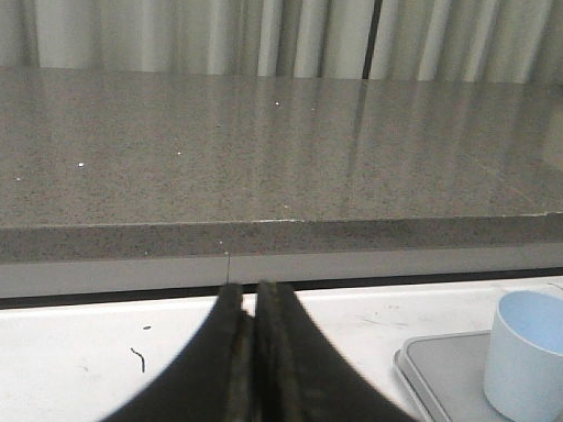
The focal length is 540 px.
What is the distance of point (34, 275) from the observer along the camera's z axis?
54.0 centimetres

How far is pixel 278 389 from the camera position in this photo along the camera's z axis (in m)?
0.08

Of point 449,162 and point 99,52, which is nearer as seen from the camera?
point 449,162

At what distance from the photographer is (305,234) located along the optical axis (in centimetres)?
58.5

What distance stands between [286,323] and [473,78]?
1.28m

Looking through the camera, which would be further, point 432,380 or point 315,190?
point 315,190

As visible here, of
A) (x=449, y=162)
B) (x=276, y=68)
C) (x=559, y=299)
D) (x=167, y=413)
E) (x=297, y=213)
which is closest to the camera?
(x=167, y=413)

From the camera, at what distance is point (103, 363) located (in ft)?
1.62

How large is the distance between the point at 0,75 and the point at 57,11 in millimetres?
162

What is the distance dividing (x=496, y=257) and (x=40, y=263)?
0.52m

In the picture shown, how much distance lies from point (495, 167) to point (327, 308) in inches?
13.48

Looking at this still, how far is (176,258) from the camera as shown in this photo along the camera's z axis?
56.7cm

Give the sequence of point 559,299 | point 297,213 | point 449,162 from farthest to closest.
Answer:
point 449,162 → point 297,213 → point 559,299

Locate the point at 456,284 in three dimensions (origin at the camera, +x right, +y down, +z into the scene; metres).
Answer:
(0.212, 0.088, 0.667)

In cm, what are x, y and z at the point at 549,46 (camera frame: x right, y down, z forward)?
(61.7, -38.0, 127.5)

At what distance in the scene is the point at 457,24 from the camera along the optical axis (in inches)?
47.95

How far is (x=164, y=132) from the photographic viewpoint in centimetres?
78.1

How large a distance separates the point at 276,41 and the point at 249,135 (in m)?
0.42

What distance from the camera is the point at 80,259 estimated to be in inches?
21.36

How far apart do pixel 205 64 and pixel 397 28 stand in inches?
16.75

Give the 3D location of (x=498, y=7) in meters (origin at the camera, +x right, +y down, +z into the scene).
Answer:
(0.477, -0.449, 1.209)

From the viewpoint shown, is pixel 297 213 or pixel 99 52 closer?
pixel 297 213

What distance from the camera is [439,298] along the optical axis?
63.8 centimetres
